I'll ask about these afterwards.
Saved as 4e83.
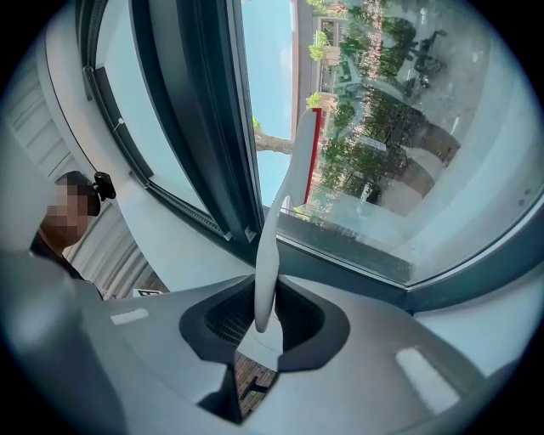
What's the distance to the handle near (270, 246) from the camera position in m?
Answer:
approximately 0.103 metres
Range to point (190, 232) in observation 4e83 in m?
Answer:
approximately 0.519 metres
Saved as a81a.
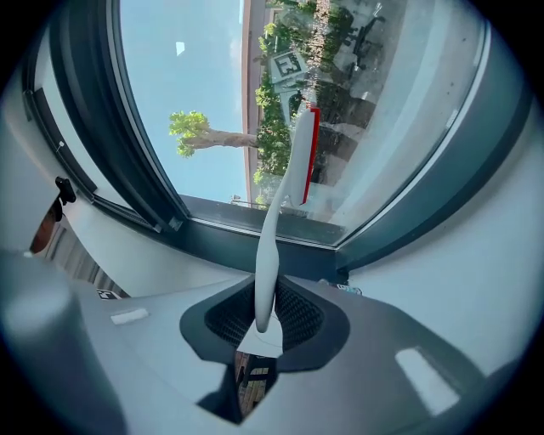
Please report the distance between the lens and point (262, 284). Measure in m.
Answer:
approximately 0.094 metres
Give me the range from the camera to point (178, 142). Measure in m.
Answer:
approximately 0.225 metres
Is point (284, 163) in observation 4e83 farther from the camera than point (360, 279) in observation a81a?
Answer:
no
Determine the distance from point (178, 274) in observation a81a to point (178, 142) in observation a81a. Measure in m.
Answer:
approximately 0.434 metres
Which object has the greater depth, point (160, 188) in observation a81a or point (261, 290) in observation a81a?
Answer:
point (160, 188) in observation a81a
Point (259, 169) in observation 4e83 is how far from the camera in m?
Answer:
approximately 0.292 metres
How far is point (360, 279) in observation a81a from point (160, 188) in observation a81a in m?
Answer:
approximately 0.646 metres
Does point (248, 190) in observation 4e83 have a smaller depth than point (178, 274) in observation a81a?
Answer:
yes
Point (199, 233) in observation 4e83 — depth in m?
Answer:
approximately 0.510 metres
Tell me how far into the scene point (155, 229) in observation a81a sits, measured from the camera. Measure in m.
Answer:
approximately 0.382 metres
